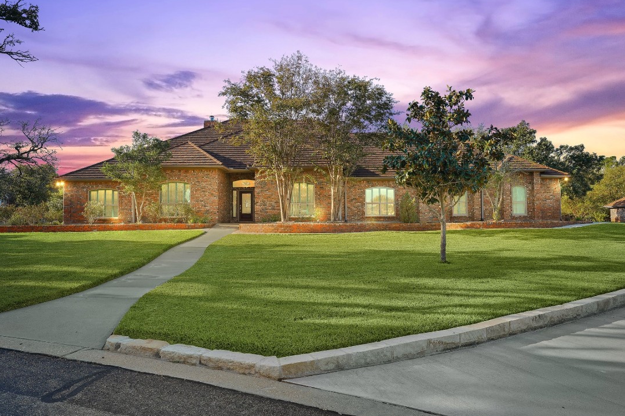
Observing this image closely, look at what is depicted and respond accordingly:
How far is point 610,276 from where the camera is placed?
8.38m

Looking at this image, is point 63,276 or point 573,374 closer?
point 573,374

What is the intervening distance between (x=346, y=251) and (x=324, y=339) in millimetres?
8506

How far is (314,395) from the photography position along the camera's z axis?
3.67 metres

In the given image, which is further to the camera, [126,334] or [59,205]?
[59,205]

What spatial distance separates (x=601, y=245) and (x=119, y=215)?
24.3m

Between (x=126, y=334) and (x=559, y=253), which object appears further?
(x=559, y=253)

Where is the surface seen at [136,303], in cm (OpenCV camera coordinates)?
(-283, 154, 679)

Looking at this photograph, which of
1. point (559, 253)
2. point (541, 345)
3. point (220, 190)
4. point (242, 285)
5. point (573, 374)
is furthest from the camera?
point (220, 190)

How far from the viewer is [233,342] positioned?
4.67 m

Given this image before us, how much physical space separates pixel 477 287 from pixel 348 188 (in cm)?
1846

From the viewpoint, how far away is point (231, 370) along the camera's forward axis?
13.9ft

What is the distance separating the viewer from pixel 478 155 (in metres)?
10.6

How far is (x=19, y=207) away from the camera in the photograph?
25.7m

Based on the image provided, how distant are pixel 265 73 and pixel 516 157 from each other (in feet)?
57.7

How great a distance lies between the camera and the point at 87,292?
786 cm

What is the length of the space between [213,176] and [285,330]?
21051mm

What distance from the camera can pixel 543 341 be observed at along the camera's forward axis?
511 centimetres

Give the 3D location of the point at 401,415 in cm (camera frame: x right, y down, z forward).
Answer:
(70, 164, 330)

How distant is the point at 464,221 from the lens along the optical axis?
26.0m

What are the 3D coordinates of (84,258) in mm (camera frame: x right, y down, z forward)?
(-6372, 1410, 11845)

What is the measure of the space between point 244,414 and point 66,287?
20.2 ft

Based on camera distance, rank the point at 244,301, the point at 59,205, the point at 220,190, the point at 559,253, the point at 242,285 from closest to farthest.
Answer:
the point at 244,301, the point at 242,285, the point at 559,253, the point at 220,190, the point at 59,205
